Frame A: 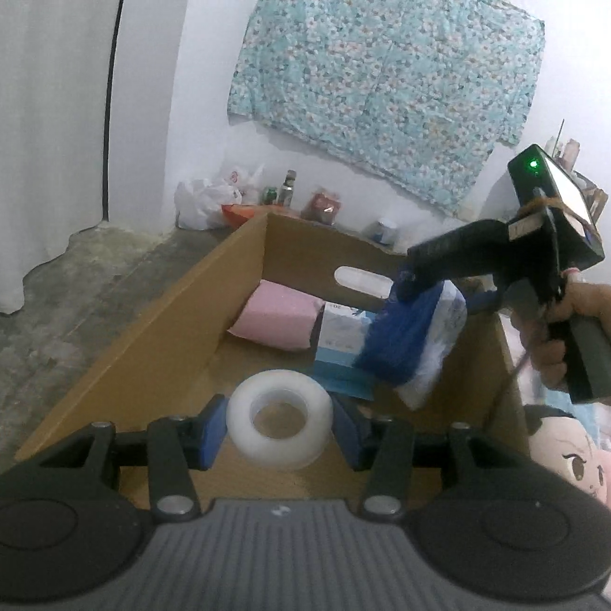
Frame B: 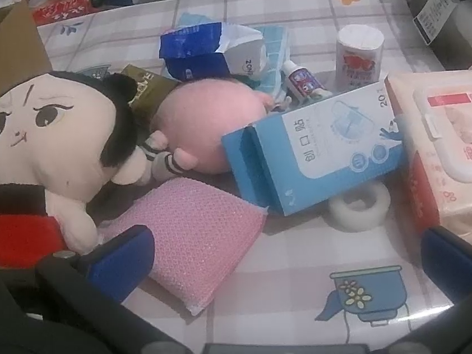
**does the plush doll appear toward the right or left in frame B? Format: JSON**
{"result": "left"}

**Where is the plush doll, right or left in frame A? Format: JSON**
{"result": "right"}

